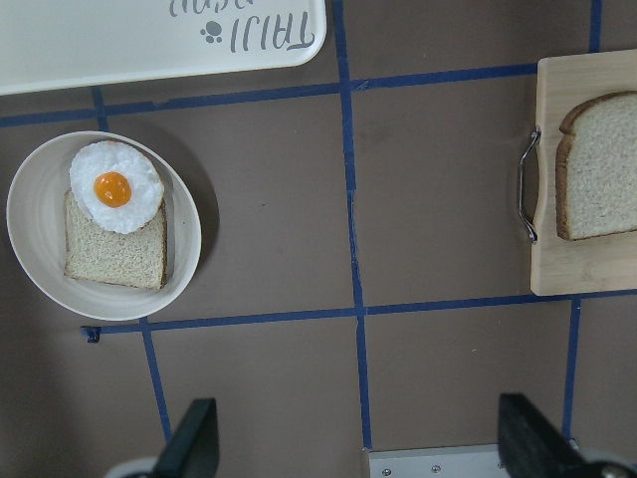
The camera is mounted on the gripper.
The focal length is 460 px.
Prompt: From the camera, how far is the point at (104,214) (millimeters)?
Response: 464 millimeters, roughly.

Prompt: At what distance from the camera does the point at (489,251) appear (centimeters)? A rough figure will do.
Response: 49 centimeters or so.

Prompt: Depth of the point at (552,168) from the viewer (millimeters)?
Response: I'd estimate 454 millimeters.

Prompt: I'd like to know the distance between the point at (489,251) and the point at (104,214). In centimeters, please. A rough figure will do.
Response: Around 40 centimeters.

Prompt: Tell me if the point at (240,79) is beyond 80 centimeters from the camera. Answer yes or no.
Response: no

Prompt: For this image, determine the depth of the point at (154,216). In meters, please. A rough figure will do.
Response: The point at (154,216) sits about 0.47 meters away.

